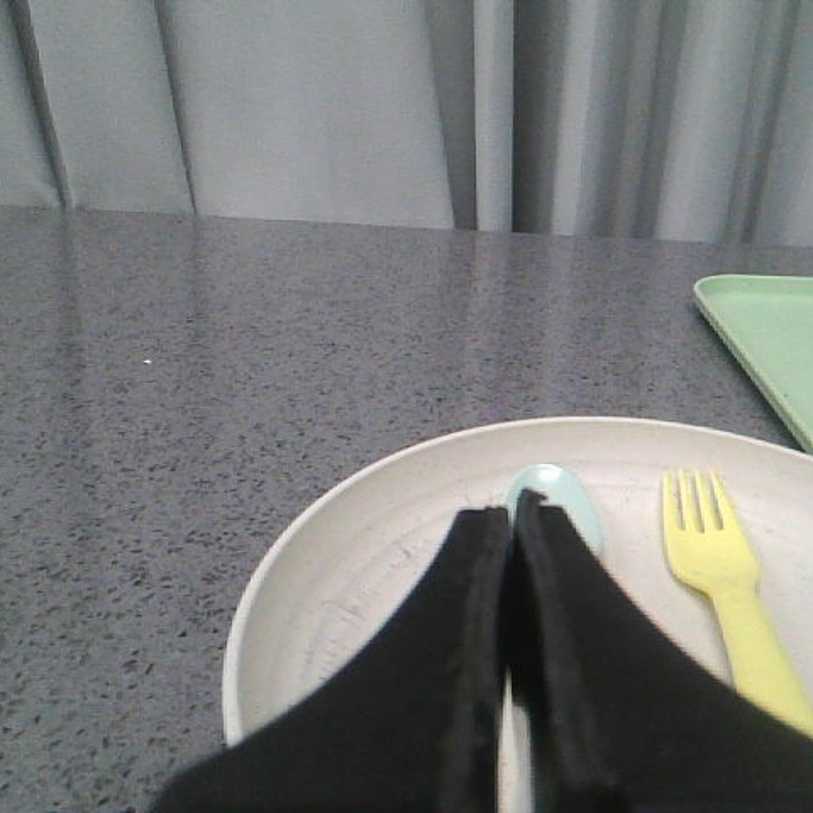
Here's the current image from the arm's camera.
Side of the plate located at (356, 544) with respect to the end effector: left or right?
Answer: Left
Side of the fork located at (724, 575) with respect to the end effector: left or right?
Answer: Right
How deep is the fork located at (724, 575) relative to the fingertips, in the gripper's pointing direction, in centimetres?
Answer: 11.0 centimetres
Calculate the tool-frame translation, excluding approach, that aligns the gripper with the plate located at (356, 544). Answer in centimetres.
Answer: 4.2 centimetres left, then 5.7 centimetres down
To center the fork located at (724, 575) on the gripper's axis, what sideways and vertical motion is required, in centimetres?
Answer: 6.4 centimetres right, then 6.9 centimetres down
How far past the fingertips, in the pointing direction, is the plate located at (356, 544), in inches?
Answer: 4.3 inches
